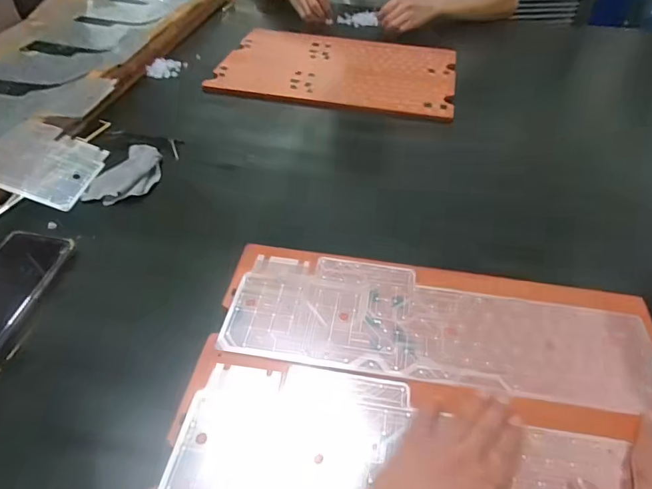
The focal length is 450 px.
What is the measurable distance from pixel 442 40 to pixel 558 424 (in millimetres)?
1062

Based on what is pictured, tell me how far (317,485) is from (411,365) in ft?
0.435

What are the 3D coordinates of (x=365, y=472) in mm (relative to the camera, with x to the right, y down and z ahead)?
(31, 176, 351)

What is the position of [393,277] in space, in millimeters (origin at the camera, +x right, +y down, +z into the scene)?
(73, 36, 490)

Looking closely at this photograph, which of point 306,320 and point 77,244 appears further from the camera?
point 77,244

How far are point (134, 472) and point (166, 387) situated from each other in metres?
0.078

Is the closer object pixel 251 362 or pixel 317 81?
pixel 251 362

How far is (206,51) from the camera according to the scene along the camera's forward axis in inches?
35.71

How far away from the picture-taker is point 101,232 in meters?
0.554

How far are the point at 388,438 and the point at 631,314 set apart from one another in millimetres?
295

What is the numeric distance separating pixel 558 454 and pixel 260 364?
261 millimetres

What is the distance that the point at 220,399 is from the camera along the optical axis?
15.44 inches

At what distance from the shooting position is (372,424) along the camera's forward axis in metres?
0.378

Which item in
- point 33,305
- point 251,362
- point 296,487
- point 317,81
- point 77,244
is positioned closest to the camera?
point 296,487

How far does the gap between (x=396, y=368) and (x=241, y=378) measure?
14.0 cm

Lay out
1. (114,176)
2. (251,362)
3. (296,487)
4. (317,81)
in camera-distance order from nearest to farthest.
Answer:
1. (296,487)
2. (251,362)
3. (114,176)
4. (317,81)

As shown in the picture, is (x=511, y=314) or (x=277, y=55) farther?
(x=277, y=55)

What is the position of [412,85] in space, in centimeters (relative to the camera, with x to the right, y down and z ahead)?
(15.5, -28.3, 80.6)

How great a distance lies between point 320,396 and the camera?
39.6 centimetres

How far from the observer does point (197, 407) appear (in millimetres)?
387

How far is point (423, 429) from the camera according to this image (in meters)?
0.365

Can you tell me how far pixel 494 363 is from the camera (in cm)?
41.7

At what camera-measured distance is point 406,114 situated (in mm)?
743
